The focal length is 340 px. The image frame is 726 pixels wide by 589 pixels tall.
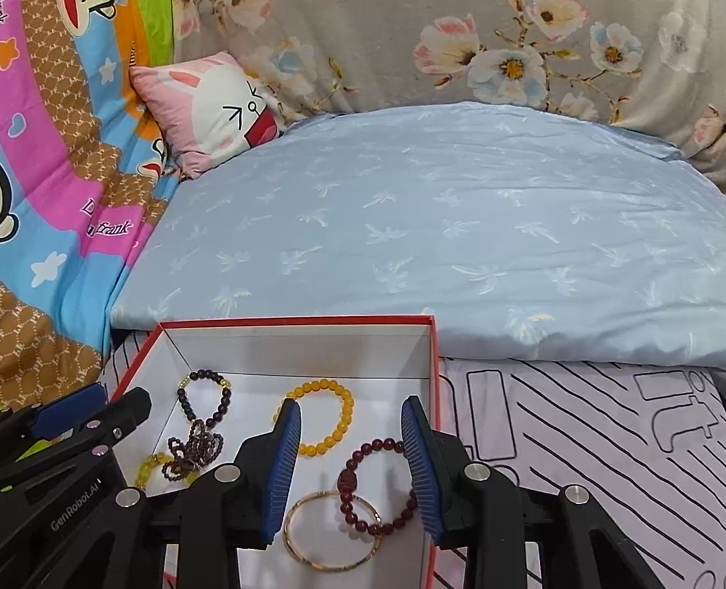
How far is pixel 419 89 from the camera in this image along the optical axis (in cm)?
81.6

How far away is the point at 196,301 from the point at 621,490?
0.405 metres

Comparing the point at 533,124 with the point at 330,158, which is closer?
the point at 330,158

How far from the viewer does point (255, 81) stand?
82.7 cm

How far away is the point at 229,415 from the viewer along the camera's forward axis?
24.9cm

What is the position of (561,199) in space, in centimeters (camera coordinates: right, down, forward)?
(27.6, -13.8, 40.7)

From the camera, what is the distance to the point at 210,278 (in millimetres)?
346

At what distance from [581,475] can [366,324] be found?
0.607 ft

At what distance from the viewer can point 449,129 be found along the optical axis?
70.0cm

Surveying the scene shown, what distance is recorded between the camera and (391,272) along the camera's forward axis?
0.313 metres

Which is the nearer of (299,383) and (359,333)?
(359,333)

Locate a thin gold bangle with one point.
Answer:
(329, 532)

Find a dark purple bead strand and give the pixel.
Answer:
[195,453]

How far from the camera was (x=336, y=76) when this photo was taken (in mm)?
816

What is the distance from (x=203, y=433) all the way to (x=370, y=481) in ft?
0.447

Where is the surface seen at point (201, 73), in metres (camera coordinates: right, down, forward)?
(-0.394, -0.567, 0.653)

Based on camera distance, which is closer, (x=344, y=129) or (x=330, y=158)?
(x=330, y=158)

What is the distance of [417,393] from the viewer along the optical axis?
247mm

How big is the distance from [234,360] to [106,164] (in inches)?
20.63

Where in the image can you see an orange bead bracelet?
[322, 417]

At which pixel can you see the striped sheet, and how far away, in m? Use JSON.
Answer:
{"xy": [595, 450], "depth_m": 0.180}

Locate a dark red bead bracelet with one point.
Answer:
(377,485)
